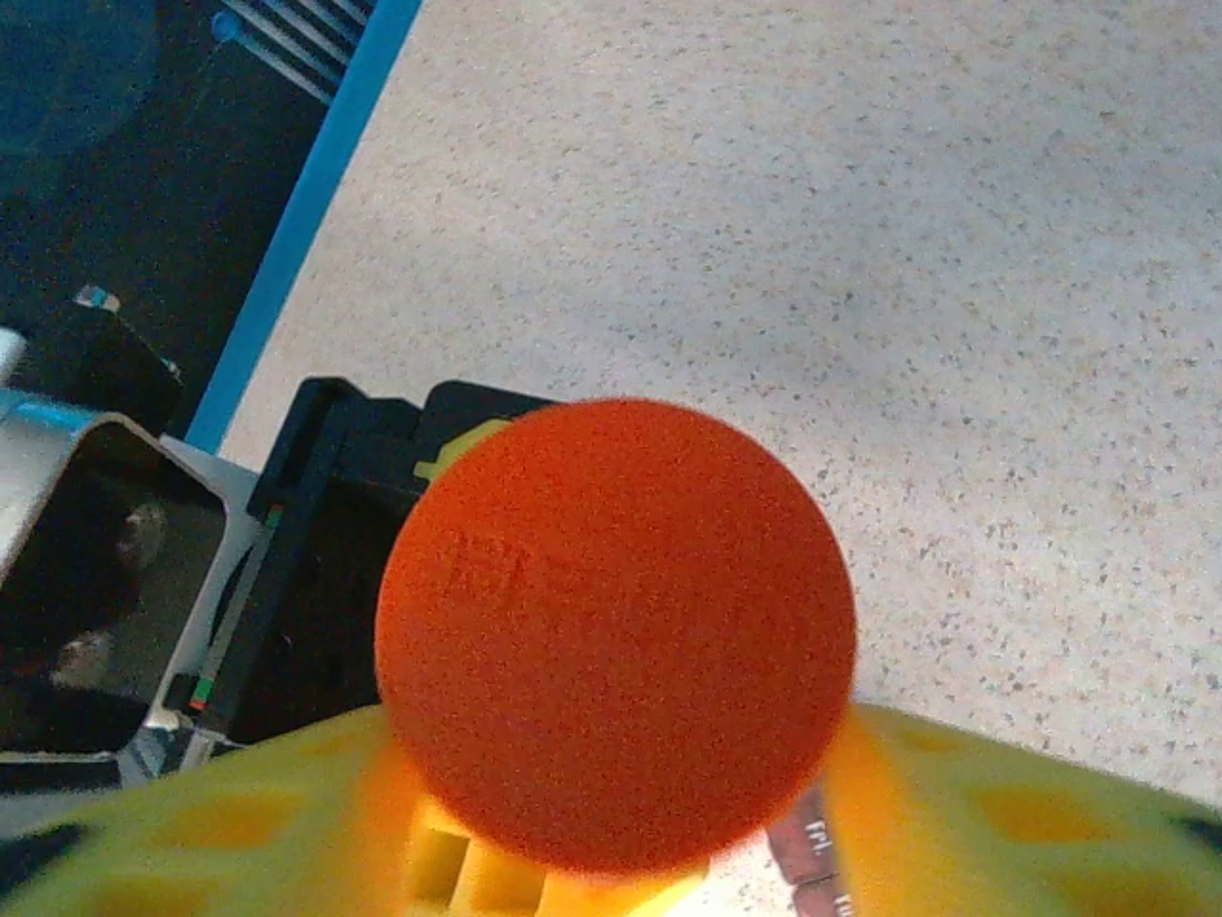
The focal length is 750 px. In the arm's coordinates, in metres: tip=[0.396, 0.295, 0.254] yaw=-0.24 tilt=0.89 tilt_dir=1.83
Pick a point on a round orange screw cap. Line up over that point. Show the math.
Round orange screw cap: pixel (617, 640)
Going straight down, the gripper lands at: (624, 743)
Gap right in the image ~ 0.013 m
Gap up in the image ~ 0.011 m
Image right, in the arm's axes = (cos(yaw), sin(yaw)) = (cos(-0.24), sin(-0.24)) = (0.971, -0.238)
Image up, in the arm's axes = (-sin(yaw), cos(yaw)) = (0.238, 0.971)
Move = gap right * image right + gap up * image up = 0.013 * (0.971, -0.238) + 0.011 * (0.238, 0.971) = (0.015, 0.008) m
New position = tip + move = (0.396, 0.295) + (0.015, 0.008) = (0.411, 0.303) m
Length of the move = sqrt(0.015**2 + 0.008**2) = 0.017 m
Lined up already (within 0.02 m)? 0.017 < 0.02, so yes
